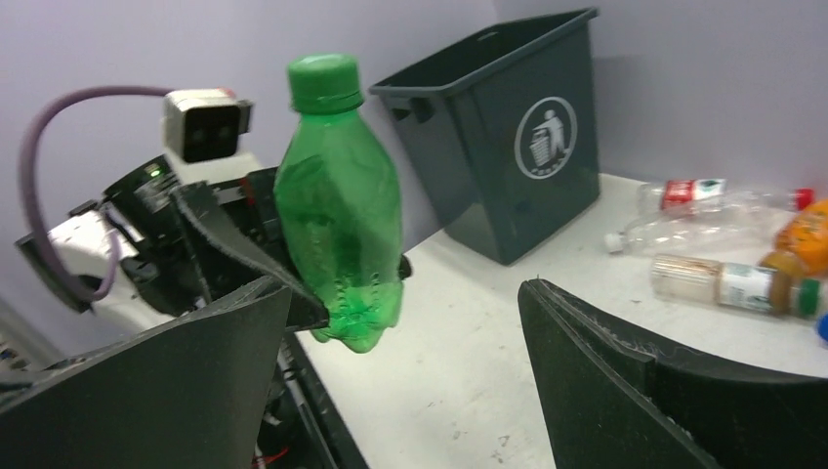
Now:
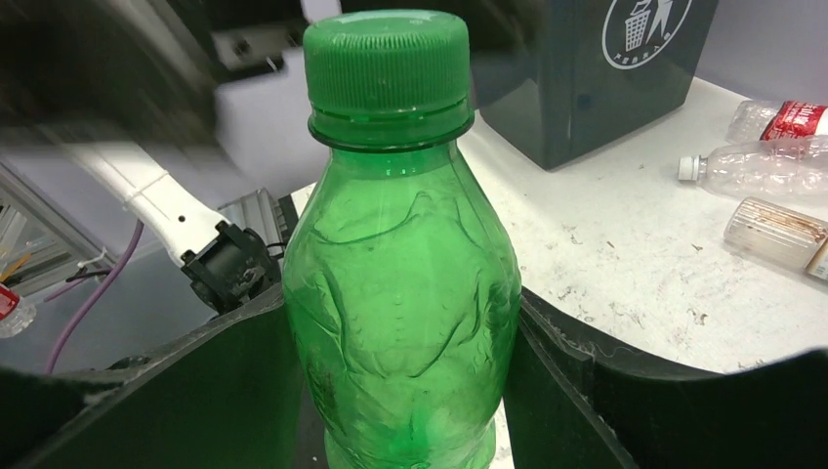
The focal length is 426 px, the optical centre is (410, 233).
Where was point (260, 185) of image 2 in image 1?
hidden
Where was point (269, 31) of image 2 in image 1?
moved
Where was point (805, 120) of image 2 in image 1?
[685, 192]
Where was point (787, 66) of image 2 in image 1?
[662, 157]
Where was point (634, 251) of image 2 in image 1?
hidden
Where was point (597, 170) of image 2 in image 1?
[546, 258]
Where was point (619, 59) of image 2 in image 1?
[536, 172]
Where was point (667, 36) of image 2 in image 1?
[567, 150]
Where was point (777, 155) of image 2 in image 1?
[672, 220]
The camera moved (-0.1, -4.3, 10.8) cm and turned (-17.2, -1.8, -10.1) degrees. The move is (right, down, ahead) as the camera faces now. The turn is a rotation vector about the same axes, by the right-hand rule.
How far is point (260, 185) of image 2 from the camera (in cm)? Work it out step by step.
In image 1: hidden, so can't triangulate
Depth by eye: about 76.7 cm
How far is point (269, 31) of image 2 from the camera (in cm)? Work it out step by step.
In image 1: it moved, so can't triangulate
Depth by eye: about 14.8 cm
